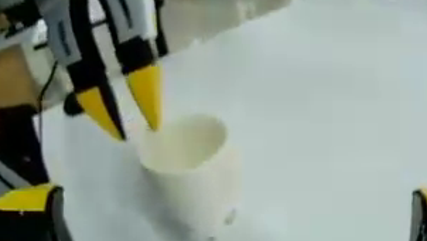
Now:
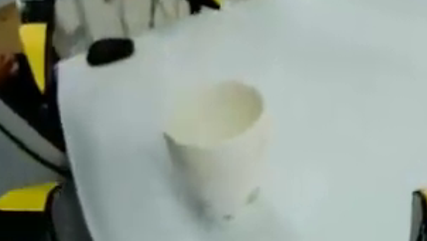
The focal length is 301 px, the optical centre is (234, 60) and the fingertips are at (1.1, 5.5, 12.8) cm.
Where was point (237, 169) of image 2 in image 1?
[213, 193]
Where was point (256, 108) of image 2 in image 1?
[219, 135]
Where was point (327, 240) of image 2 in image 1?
out of view
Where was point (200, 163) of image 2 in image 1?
[178, 190]
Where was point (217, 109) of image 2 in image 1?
[186, 140]
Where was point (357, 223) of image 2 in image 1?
[334, 230]
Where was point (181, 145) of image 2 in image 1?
[159, 174]
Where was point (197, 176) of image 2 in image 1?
[176, 202]
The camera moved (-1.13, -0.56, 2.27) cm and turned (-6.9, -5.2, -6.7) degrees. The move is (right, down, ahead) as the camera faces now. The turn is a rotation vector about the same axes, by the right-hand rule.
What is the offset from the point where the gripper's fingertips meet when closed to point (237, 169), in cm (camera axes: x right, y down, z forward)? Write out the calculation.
In image 1: (213, 193)
Lens distortion: too large to triangulate
Estimated depth ≈ 19.0 cm
Right of the camera ≈ 0.2 cm
Down from the camera ≈ 7.2 cm
From the fingertips = (right, down, depth) - fingertips = (0.2, 7.2, 19.0) - (1.1, 5.5, 12.8) = (-0.9, 1.7, 6.2) cm
Between the fingers? no
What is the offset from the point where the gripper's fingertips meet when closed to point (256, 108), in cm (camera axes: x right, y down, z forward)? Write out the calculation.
In image 1: (219, 135)
Lens distortion: too large to triangulate
Estimated depth ≈ 20.4 cm
Right of the camera = (x - centre x) * depth / focal length = (256 - 234) * 20.4 / 301 = 1.5 cm
Down from the camera = (y - centre y) * depth / focal length = (108 - 60) * 20.4 / 301 = 3.3 cm
From the fingertips = (right, down, depth) - fingertips = (1.5, 3.3, 20.4) - (1.1, 5.5, 12.8) = (0.4, -2.2, 7.6) cm
Between the fingers? no
